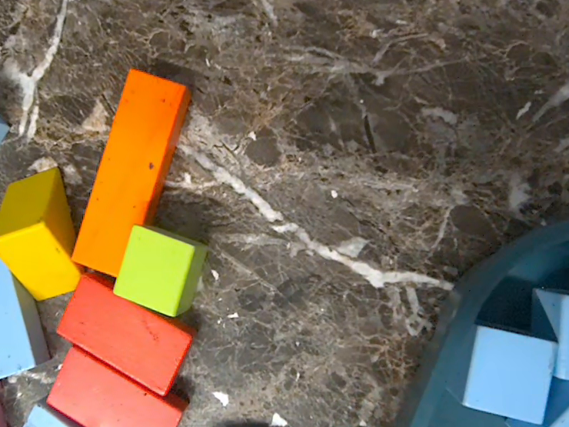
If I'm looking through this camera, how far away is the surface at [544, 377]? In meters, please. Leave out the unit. 0.208
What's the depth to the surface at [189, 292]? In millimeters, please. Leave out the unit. 232
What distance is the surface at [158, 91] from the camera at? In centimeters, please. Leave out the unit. 23.5
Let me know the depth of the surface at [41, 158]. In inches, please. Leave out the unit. 9.9
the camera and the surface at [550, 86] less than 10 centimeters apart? no
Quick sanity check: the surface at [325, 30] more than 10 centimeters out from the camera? yes
